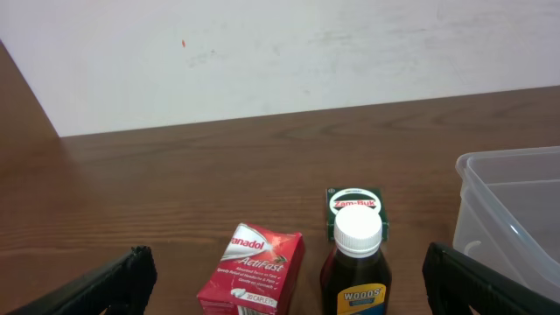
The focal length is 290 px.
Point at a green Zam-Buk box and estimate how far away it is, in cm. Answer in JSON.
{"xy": [343, 197], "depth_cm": 32.9}
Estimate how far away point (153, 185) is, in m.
0.446
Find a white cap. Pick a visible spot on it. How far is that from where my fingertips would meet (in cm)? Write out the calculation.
Where the fingertips would meet: pixel (279, 258), depth ~ 9.5 cm
White cap: pixel (359, 230), depth ~ 17.6 cm
Forward = object depth - fingertip depth = 17.6 - 9.5 = 8.1 cm
Right of the fingertips ~ 4.9 cm
Down from the fingertips ~ 1.1 cm
Total distance = sqrt(forward**2 + right**2 + down**2) = sqrt(8.1**2 + 4.9**2 + 1.1**2) = 9.5 cm
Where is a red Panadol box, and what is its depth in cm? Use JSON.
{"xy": [249, 287], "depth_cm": 23.5}
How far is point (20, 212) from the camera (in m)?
0.431
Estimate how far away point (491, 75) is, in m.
0.562
